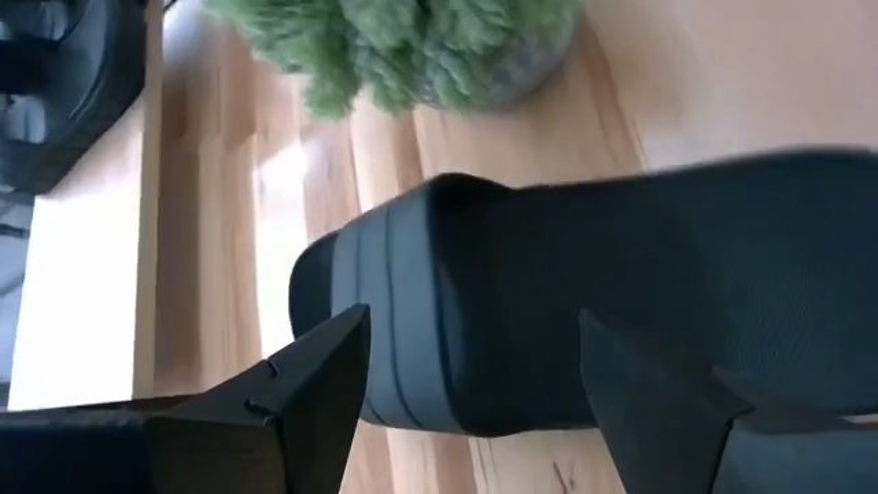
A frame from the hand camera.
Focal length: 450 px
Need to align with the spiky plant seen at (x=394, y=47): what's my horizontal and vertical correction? 2.5cm left, 6.8cm up
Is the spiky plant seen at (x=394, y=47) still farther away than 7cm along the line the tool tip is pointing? No
